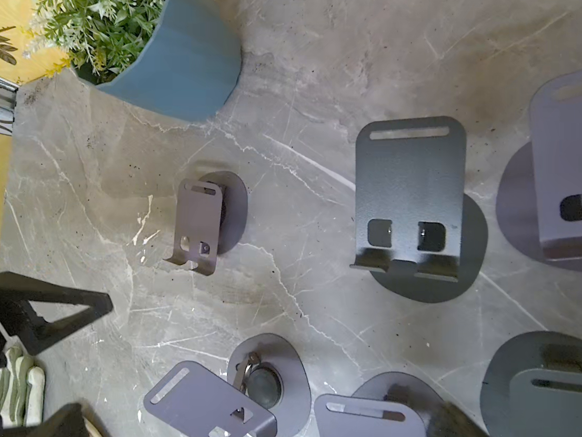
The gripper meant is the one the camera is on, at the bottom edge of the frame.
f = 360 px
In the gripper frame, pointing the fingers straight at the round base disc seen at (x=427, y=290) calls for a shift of 13 cm right and 7 cm down.
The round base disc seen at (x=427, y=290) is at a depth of 26 cm.
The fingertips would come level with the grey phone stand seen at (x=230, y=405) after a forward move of 11 cm.
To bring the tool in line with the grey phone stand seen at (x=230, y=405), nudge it left.
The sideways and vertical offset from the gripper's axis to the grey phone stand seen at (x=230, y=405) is 2 cm left and 13 cm down.
